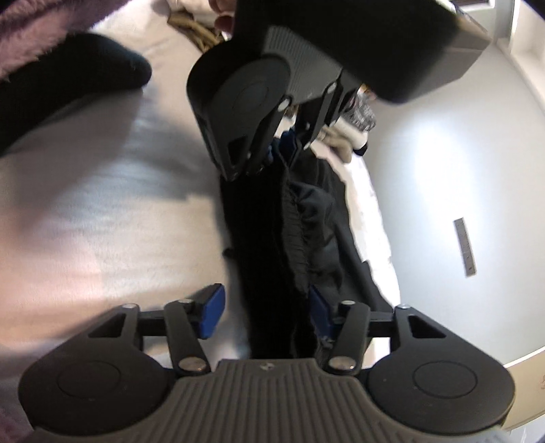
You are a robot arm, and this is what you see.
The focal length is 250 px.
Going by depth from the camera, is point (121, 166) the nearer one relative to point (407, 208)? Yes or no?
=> Yes.
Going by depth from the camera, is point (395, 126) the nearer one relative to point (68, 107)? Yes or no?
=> No.
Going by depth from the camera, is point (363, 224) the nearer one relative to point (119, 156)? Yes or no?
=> No.
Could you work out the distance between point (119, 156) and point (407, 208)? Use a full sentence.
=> Point (119, 156) and point (407, 208) are 199.8 cm apart.
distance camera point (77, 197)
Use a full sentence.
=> The distance between the camera and point (77, 197) comes out to 9.9 cm.
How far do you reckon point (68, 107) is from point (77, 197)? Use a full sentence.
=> In the real scene, point (68, 107) and point (77, 197) are separated by 5.7 cm, point to point.
